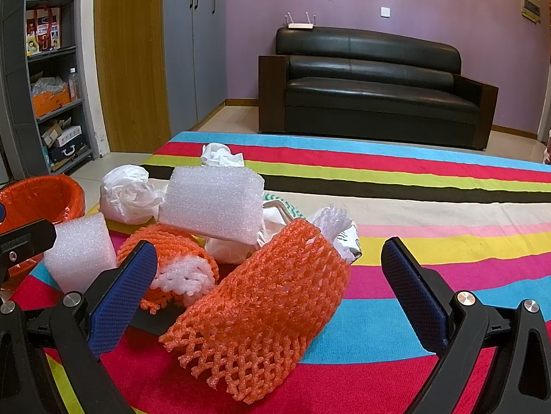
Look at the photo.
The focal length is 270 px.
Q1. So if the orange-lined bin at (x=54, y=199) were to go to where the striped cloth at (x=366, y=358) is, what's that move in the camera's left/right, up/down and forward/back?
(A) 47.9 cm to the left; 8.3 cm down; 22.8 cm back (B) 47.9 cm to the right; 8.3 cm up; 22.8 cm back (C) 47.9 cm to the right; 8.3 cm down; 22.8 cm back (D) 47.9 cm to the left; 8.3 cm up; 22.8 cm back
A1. (C)

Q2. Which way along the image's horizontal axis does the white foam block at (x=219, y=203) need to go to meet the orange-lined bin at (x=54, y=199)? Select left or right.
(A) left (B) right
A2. (A)

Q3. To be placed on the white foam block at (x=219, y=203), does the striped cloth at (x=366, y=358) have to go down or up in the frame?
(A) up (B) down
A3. (A)

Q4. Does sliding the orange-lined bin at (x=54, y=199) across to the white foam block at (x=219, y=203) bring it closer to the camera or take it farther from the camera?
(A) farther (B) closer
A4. (B)

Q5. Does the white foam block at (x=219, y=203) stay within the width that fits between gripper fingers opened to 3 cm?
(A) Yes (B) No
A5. (B)

